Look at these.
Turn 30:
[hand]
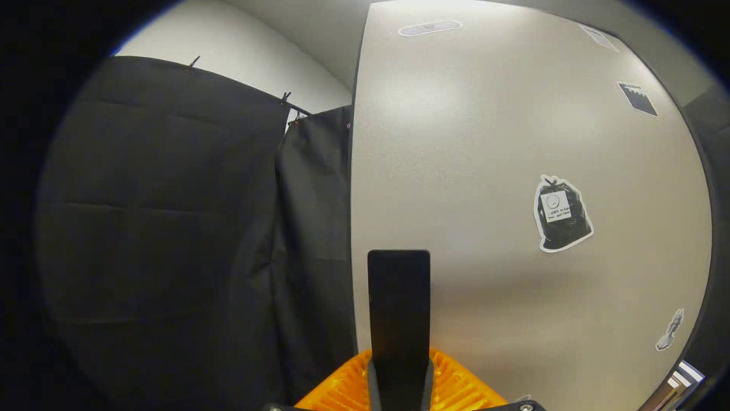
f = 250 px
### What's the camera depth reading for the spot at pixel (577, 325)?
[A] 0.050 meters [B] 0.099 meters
[B]

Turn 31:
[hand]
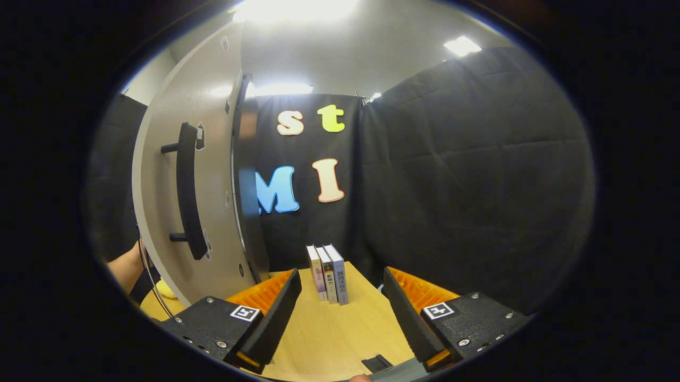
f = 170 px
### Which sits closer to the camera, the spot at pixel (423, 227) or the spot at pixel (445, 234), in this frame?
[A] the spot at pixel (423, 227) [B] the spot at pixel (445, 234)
[B]

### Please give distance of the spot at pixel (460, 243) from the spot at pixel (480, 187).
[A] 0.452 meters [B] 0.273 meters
[B]

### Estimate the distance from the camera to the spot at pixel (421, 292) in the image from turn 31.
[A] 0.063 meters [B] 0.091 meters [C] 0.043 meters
[B]

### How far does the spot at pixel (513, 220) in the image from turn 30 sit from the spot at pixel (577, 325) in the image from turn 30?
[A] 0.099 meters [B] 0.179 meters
[A]

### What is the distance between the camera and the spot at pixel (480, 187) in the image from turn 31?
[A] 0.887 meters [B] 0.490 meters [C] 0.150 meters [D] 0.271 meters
[B]

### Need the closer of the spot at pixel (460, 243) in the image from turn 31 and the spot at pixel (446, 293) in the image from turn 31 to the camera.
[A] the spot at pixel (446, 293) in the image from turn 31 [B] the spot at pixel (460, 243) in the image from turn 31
[A]

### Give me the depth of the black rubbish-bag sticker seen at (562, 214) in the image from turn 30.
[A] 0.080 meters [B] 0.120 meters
[B]

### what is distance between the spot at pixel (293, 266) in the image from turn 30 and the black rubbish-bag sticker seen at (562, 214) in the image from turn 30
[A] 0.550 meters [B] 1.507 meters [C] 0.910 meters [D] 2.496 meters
[C]

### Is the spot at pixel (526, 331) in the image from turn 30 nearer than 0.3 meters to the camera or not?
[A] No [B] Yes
[B]

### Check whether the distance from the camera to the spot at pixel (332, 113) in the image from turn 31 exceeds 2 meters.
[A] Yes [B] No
[B]

